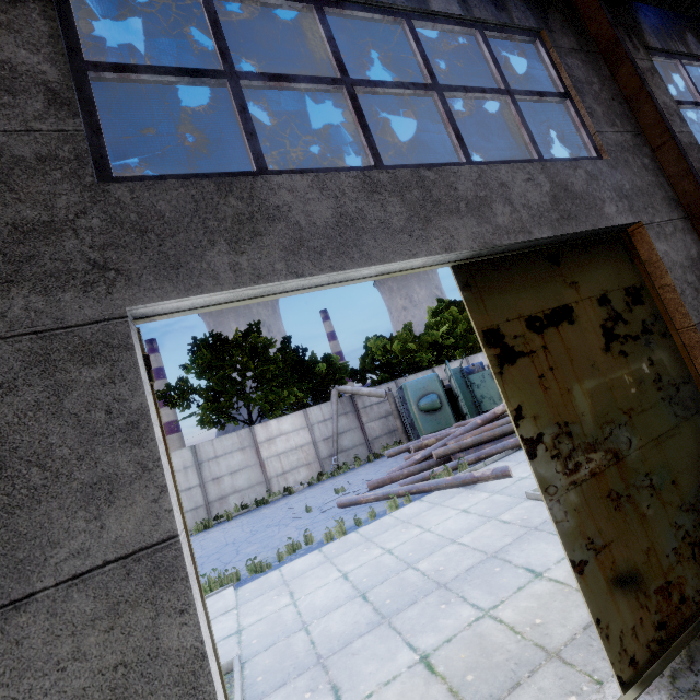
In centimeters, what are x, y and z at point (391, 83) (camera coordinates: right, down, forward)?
(42, -274, 360)

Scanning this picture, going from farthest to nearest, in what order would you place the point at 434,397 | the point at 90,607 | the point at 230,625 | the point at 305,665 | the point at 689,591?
the point at 434,397 > the point at 230,625 > the point at 305,665 > the point at 689,591 > the point at 90,607

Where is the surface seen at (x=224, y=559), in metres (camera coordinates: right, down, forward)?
(-3.68, 6.16, 10.29)

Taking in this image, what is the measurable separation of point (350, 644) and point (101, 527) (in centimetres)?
437

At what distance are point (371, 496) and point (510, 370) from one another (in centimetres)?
871

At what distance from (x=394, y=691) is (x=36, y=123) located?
5908 mm

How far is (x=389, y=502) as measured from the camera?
375 inches

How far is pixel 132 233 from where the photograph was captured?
7.59 ft

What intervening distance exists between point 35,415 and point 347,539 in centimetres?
809

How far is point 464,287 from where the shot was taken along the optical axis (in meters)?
3.40

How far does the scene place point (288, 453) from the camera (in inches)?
727

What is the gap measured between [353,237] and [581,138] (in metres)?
3.96

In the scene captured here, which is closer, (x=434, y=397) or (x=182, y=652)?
(x=182, y=652)

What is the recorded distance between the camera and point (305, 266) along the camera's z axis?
8.73 feet

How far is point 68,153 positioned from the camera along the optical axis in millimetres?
2314

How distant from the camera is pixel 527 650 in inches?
145

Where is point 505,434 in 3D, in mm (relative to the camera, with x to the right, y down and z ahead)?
(5476, 2978, 12297)

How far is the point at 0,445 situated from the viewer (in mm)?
1816

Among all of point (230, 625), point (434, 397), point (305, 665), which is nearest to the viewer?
point (305, 665)

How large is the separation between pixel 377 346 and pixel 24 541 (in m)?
23.0

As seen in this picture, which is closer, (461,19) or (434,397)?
(461,19)

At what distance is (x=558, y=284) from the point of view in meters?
3.85

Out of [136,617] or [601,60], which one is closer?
[136,617]
